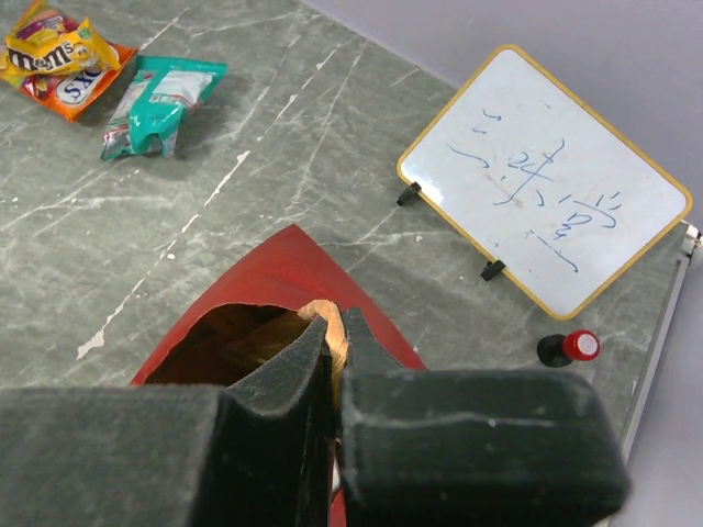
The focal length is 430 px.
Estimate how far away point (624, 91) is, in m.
0.540
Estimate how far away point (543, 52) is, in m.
0.556
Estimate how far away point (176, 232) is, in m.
0.540
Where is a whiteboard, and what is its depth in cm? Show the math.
Position in the image: (555, 197)
Edge pixels: (451, 102), (630, 263)
Apparent size = √((630 - 451)² + (263 - 102)²) = 241 px
Physical size ≈ 29.6 cm
Depth = focal length · physical size / apparent size = 430 · 29.6 / 241 = 52.8 cm
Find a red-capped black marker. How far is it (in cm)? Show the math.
Position in the image: (557, 350)
Edge pixels: (537, 354), (599, 343)
Apparent size = √((599 - 537)² + (354 - 343)²) = 63 px
Physical size ≈ 7.9 cm
Depth = focal length · physical size / apparent size = 430 · 7.9 / 63 = 53.9 cm
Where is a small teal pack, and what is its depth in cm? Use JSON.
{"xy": [169, 87], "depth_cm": 53.7}
